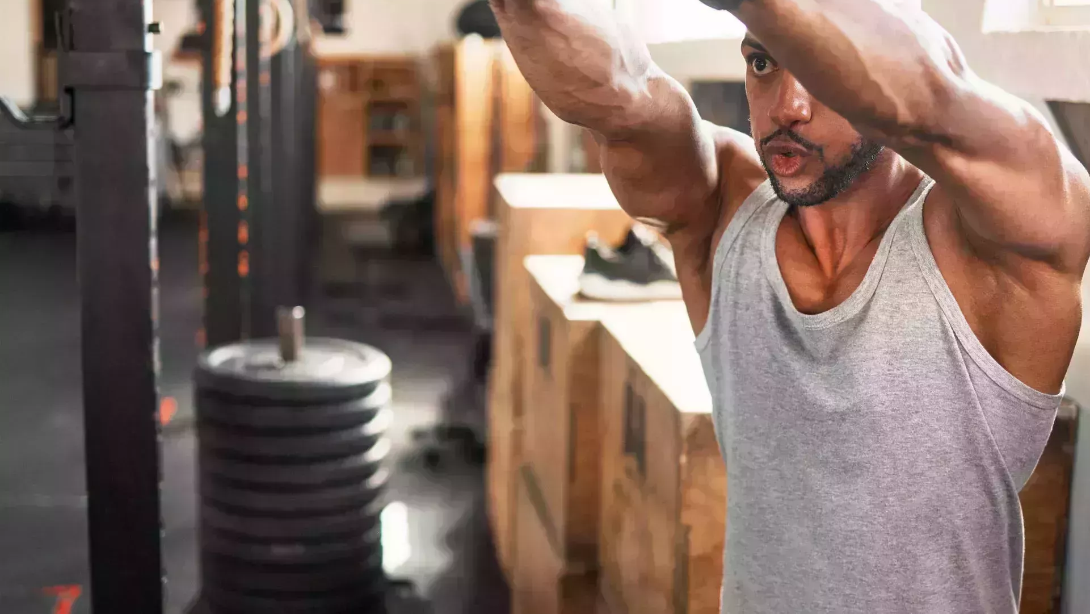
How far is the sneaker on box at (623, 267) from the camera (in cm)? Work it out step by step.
Opposite edges: (578, 282), (678, 282)
Actual span ≈ 21.0 cm
Apparent span = 678 - 578 = 100 px
Focal length ≈ 1070 px
Distance = focal length · actual span / apparent span = 1070 · 21.0 / 100 = 224.7 cm
